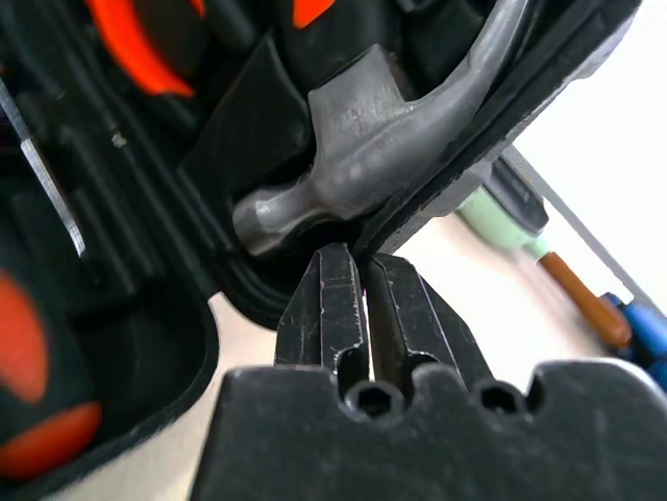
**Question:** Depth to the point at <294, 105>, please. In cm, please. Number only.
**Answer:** 12.5

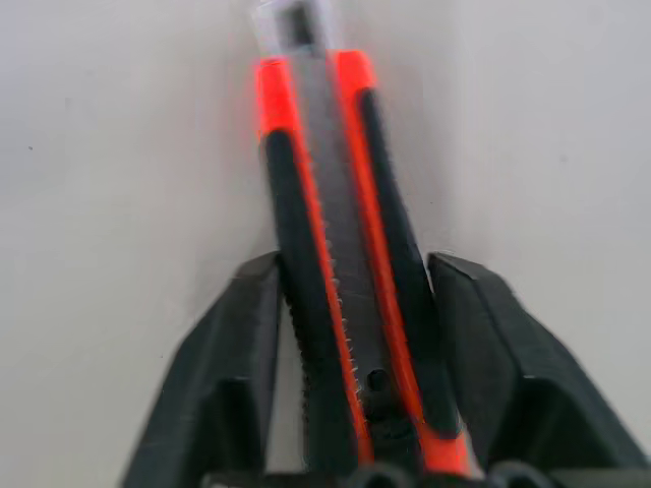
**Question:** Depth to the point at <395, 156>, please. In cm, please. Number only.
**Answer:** 10.4

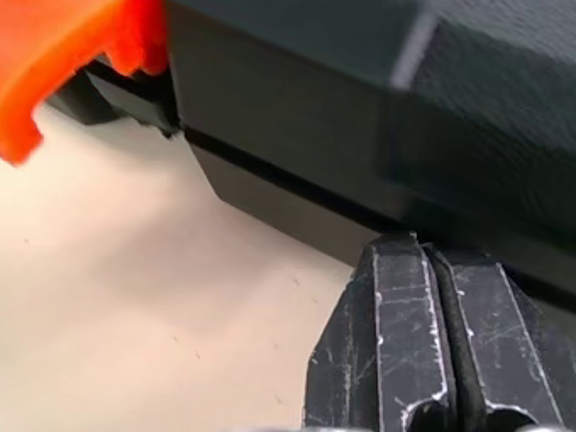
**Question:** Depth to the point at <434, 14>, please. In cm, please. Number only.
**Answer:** 8.0

